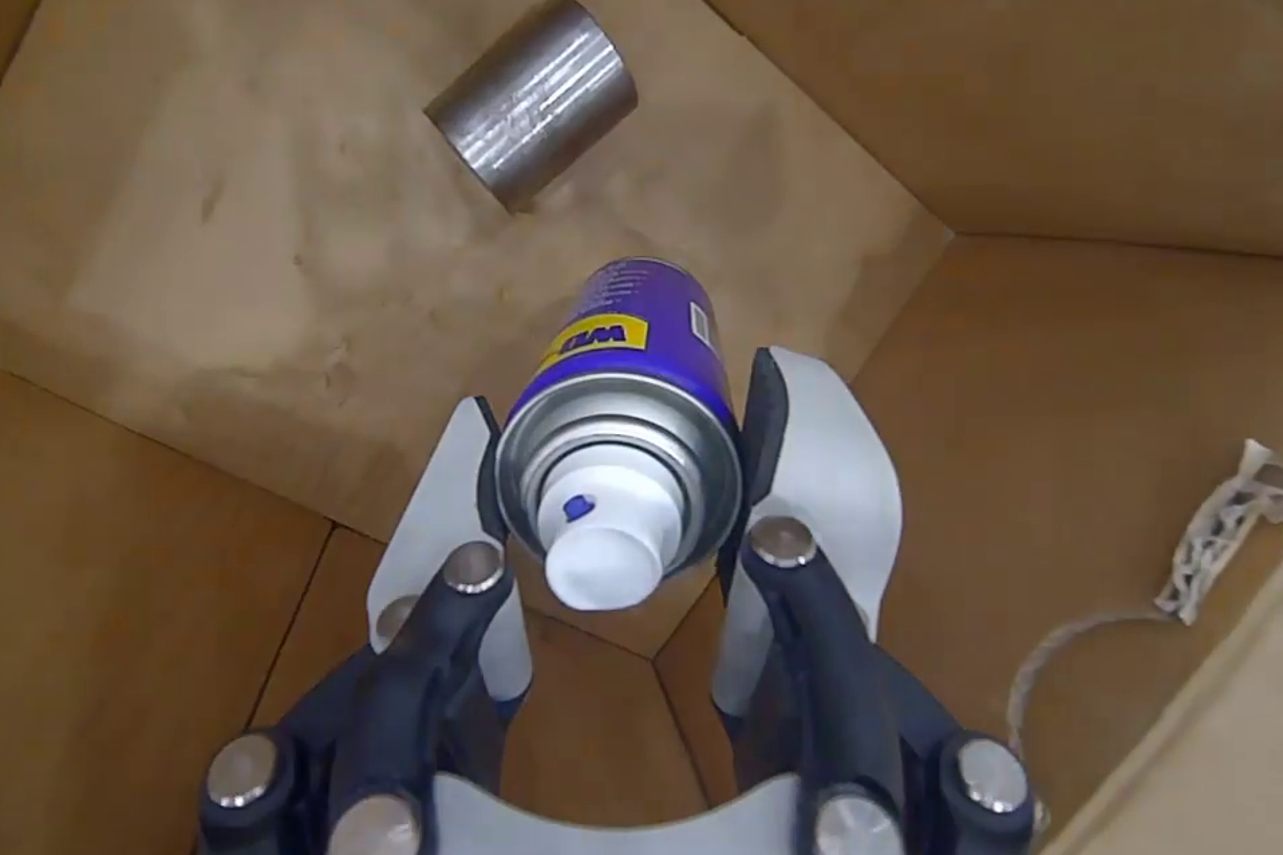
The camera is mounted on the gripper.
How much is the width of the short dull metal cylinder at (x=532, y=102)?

2.2 inches, roughly.

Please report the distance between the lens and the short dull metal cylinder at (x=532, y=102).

It's roughly 7.2 inches from the lens.

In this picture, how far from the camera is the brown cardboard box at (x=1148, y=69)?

4.9 inches, roughly.

